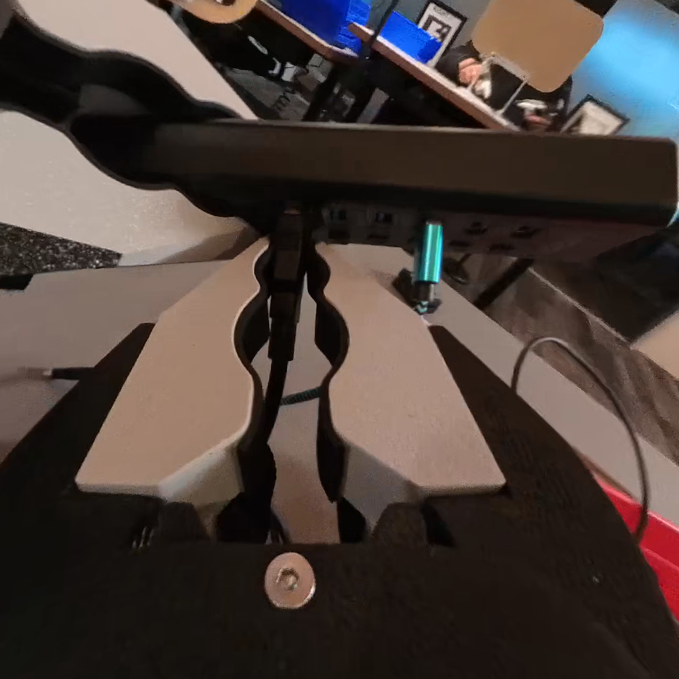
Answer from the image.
estimated depth of pixel [435, 30]: 216.9 cm
camera-to-pixel [214, 355] distance: 8.7 cm
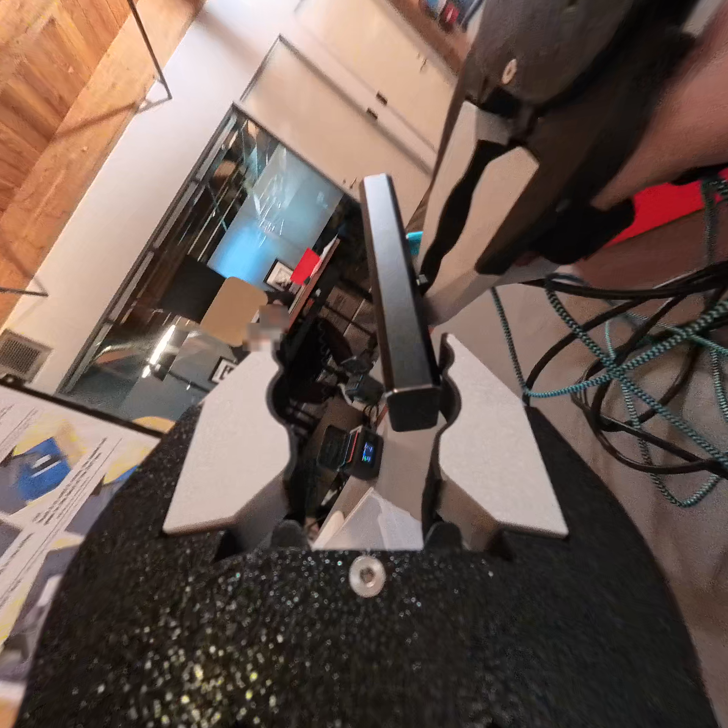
estimated depth of pixel [0, 189]: 269.3 cm
camera-to-pixel [159, 193] distance: 328.1 cm
